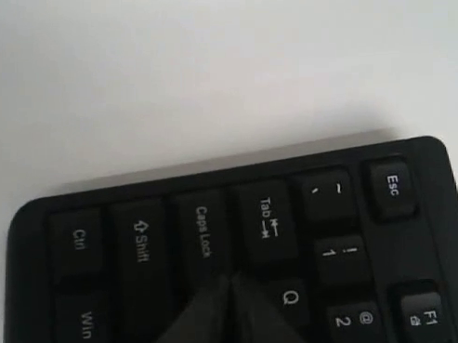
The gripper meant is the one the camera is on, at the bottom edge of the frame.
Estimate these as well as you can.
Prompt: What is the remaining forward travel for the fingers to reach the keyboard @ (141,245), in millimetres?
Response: 24 mm.

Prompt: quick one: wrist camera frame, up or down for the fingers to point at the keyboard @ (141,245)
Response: That's a move up.

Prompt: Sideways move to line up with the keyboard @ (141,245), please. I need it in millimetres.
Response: Looks like 26 mm left.

